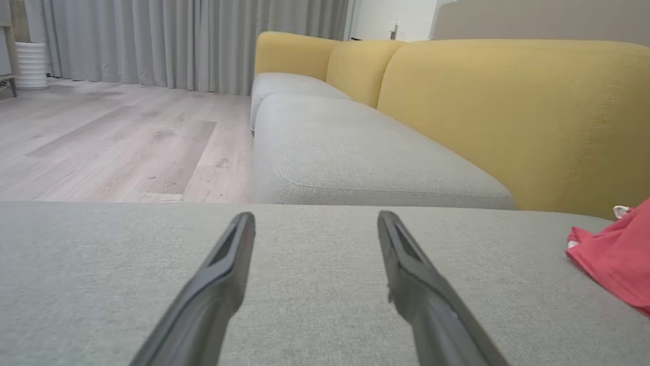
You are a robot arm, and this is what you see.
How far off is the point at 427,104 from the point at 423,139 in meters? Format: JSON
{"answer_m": 0.279}
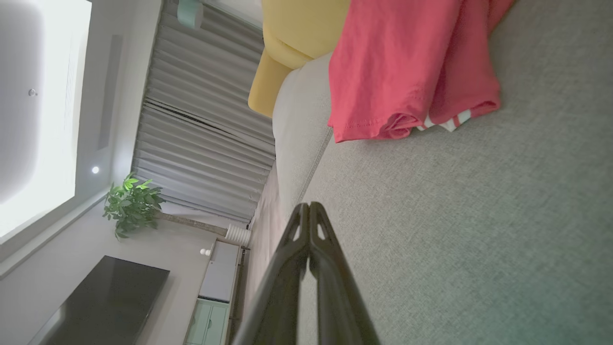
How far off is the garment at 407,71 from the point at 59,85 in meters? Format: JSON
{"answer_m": 3.500}
